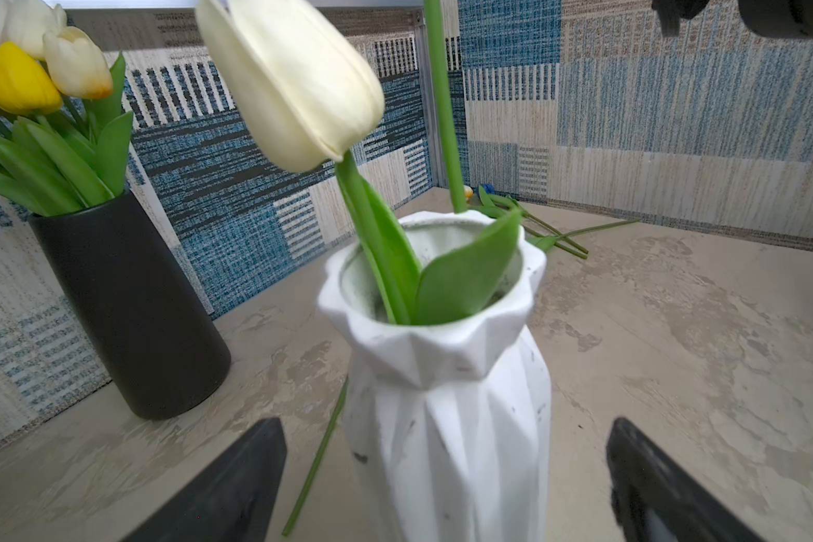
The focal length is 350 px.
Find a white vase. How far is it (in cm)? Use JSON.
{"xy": [449, 394], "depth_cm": 9.9}
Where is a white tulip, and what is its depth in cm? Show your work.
Position in the image: (303, 83)
Endpoints: (234, 99), (341, 35)
Span in pixels = √((341 − 234)² + (99 − 35)²) = 125 px
Actual span ≈ 2.9 cm
Distance = focal length × actual span ÷ span in pixels = 350 × 2.9 ÷ 125 = 8.1 cm
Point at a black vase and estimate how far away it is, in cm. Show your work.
Position in the image: (158, 343)
Endpoints: (81, 211), (194, 405)
Span in pixels = √((194 − 81)² + (405 − 211)²) = 225 px
Actual span ≈ 20.9 cm
Distance = focal length × actual span ÷ span in pixels = 350 × 20.9 ÷ 225 = 32.5 cm
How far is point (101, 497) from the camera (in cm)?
30.7
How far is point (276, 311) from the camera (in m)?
0.51
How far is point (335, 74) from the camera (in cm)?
8.3
